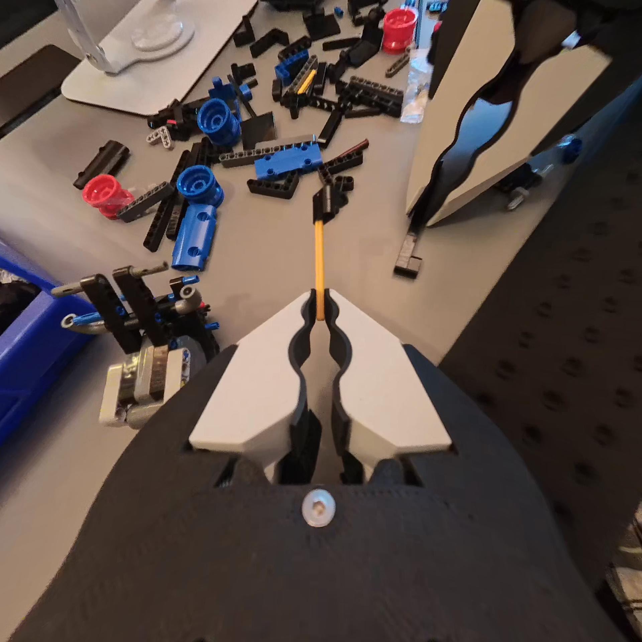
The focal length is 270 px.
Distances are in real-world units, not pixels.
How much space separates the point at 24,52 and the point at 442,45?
54.9 cm

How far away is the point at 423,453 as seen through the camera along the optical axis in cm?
6.3

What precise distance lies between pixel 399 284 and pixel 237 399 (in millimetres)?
143

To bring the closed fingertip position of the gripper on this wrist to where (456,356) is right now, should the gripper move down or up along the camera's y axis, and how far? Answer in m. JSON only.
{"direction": "down", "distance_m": 0.036}

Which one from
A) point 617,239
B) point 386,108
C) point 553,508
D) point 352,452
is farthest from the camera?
point 386,108

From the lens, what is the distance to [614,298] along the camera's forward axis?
14.6 cm

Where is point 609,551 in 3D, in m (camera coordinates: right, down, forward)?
(0.123, 0.098, 0.115)

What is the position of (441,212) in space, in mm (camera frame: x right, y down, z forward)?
(81, -73, 181)

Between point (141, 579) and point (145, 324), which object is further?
point (145, 324)

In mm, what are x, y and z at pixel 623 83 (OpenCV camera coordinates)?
(136, -107, 121)

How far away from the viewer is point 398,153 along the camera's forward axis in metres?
0.224

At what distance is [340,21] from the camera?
29.2cm

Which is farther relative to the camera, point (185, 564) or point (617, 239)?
point (617, 239)

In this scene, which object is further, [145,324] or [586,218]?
[586,218]

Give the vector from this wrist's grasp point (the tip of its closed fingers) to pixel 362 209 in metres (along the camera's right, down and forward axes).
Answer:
(0.033, -0.071, 0.058)

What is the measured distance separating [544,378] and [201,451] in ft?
0.529

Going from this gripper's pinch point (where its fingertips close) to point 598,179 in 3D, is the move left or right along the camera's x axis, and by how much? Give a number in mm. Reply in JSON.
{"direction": "right", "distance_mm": 177}

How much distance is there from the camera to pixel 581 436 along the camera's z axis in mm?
128

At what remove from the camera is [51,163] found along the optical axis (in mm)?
275

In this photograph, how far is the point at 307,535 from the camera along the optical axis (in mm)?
46

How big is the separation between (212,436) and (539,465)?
0.148m

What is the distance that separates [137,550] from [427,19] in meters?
0.437

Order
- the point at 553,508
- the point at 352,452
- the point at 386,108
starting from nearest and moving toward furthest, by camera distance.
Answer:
the point at 352,452, the point at 553,508, the point at 386,108

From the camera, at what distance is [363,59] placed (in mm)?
262

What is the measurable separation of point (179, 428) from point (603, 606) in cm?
31.7

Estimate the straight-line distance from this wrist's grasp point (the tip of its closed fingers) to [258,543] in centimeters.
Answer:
11.9

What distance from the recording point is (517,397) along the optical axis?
0.137 meters
